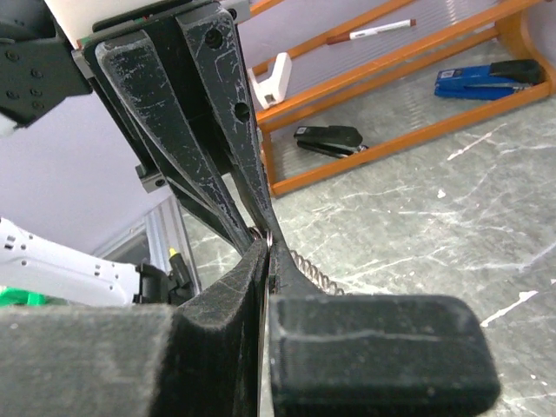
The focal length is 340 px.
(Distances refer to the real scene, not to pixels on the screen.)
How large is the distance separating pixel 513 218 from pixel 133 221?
0.763m

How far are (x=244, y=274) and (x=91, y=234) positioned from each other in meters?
0.830

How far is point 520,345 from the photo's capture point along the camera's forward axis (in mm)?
398

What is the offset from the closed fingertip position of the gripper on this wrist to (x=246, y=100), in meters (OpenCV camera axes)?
(-0.015, -0.066, 0.008)

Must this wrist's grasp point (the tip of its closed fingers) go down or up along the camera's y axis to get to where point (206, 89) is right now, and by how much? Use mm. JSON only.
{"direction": "up", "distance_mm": 68}

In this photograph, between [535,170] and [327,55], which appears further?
[327,55]

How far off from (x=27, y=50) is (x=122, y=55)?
0.114m

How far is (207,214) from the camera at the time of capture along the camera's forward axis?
0.614ft

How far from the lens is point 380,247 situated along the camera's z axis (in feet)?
1.739

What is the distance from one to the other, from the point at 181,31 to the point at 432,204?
1.574 ft

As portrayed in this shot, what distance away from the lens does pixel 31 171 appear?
645 millimetres

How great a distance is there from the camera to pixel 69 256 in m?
0.423

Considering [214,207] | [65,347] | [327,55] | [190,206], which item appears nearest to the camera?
[65,347]

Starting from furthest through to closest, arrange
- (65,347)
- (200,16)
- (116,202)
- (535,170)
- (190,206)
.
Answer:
(116,202)
(535,170)
(190,206)
(200,16)
(65,347)

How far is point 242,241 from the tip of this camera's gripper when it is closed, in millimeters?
23

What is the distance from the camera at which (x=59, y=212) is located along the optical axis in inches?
28.64

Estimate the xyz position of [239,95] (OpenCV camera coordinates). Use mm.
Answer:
(-21, -51, 155)

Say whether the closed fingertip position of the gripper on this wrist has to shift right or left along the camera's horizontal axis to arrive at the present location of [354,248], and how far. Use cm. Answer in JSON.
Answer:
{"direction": "right", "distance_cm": 11.5}

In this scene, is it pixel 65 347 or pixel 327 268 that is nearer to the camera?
pixel 65 347

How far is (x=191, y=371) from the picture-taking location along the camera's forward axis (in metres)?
0.038

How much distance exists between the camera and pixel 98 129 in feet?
2.086

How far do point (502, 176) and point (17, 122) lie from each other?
1.884 ft

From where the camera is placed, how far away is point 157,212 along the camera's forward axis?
2.611 feet

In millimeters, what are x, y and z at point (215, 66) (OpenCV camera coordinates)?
(-30, -60, 147)

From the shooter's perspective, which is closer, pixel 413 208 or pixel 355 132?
pixel 413 208

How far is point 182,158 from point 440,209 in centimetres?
46.3

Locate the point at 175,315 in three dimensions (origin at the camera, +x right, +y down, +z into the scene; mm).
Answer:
(-11, 11, 33)
